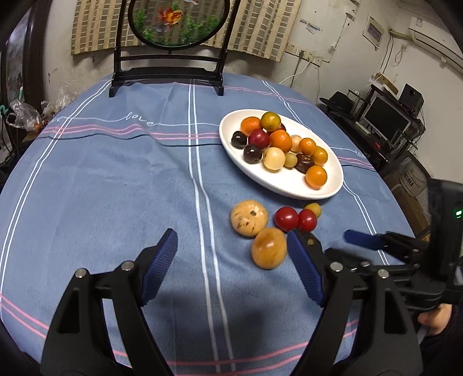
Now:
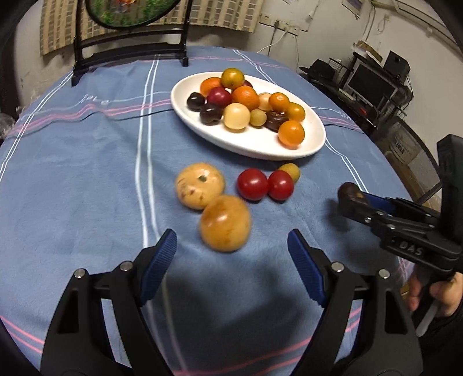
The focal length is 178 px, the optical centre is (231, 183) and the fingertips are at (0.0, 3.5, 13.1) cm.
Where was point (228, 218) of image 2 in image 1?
[275, 245]
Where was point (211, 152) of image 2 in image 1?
[253, 188]
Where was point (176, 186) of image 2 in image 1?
[232, 217]
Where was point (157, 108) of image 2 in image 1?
[203, 140]
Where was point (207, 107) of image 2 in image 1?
[250, 148]
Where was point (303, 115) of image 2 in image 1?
[326, 159]
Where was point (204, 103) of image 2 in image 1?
[247, 143]
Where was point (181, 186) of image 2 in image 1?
[238, 218]
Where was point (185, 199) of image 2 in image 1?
[240, 228]
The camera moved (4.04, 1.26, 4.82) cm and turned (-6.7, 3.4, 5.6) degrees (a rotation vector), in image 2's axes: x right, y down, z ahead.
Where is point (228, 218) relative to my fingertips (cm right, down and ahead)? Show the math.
Same point in image 1: (275, 245)
Lens distortion: too large to triangulate
Estimated depth: about 12.5 cm
Right of the camera = (x - centre x) * depth / focal length = (228 - 231) * 12.5 / 178 = -0.2 cm
Down from the camera = (y - centre y) * depth / focal length = (218 - 183) * 12.5 / 178 = 2.5 cm
Offset = (right, down, depth) - fingertips = (-0.2, 2.5, 12.5) - (0.0, 3.5, 13.1) = (-0.2, -1.0, -0.6) cm
Between the fingers? maybe
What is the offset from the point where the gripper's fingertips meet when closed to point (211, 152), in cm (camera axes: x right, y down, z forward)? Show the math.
Same point in image 1: (253, 188)
Lens distortion: small
Corrected for the turn = (253, 188) rotated by (6.7, -3.4, -5.6) degrees = (242, 166)
Disparity in x = 242 - 211 = 31 px
Pixels from centre = 242 - 231 = 11 px
Depth = (focal length * move right - pixels from centre * move ahead) / disparity = (178 * 4.04 - 11 * 4.82) / 31 = (719.12 - 53.02) / 31 = 666.1 / 31 = 21.5 cm
Right of the camera: about -2.4 cm
Down from the camera: about -3.9 cm
Offset = (right, down, depth) - fingertips = (-2.4, -3.9, 21.5) - (0.0, 3.5, 13.1) = (-2.4, -7.4, 8.4) cm
Between the fingers? no
